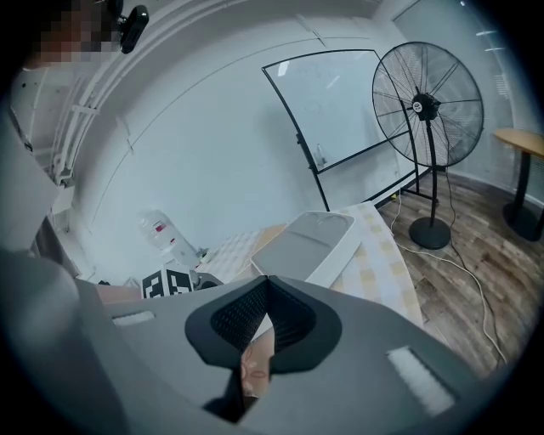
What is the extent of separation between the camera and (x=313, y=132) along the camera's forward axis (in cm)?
77.4

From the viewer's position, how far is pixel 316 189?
1.211m

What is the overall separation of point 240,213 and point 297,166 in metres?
0.722

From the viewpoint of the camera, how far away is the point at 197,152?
3.437 feet

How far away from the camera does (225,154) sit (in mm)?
1071

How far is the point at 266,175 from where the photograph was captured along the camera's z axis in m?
1.155

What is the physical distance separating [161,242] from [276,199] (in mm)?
1332

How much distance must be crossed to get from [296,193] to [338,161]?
1.608 ft

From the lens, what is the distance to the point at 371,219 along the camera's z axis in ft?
1.136

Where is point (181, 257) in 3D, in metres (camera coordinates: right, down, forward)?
(-1.006, 0.480, 1.235)

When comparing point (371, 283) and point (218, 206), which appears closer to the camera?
point (371, 283)

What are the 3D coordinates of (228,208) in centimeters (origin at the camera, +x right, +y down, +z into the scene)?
(-43.4, -6.7, 125.9)

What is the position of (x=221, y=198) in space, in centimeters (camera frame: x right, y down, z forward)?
(-49.2, -16.6, 121.8)

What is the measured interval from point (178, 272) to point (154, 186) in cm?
156.4

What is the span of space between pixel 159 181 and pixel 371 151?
2278 millimetres

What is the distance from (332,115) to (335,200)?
0.794 meters

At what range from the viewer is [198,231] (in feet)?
4.404

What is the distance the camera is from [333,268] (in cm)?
24.1

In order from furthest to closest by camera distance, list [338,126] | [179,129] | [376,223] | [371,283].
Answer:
1. [179,129]
2. [338,126]
3. [376,223]
4. [371,283]

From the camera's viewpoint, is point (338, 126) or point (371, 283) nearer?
point (371, 283)

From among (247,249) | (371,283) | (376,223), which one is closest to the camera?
(371,283)

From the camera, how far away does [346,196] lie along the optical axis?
1.229 m

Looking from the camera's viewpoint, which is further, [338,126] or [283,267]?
[338,126]
